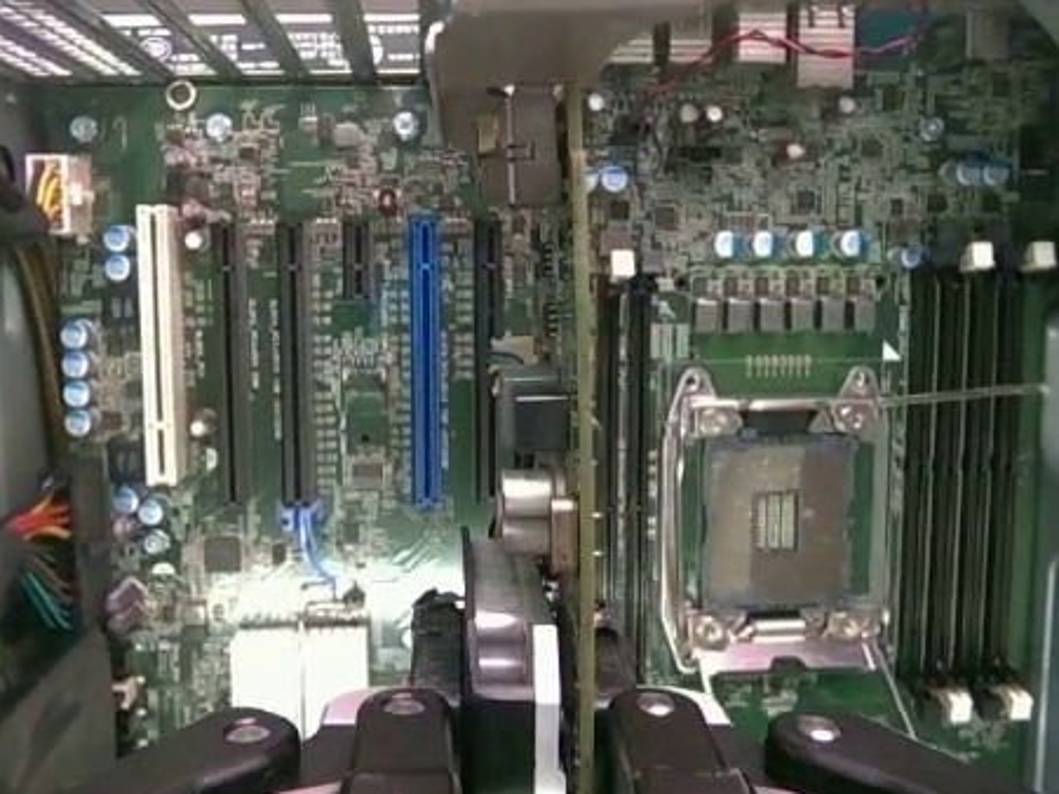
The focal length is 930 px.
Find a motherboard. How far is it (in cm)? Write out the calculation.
Location: (318, 334)
Endpoints: (63, 365), (1020, 395)
Size in pixels = sqrt((1020 - 63)**2 + (395 - 365)**2) = 957 px
Physical size ~ 30.9 cm
Depth = focal length * physical size / size in pixels = 930 * 30.9 / 957 = 30.0 cm
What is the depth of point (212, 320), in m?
0.292
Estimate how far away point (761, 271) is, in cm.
29.9
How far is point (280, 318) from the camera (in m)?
0.293
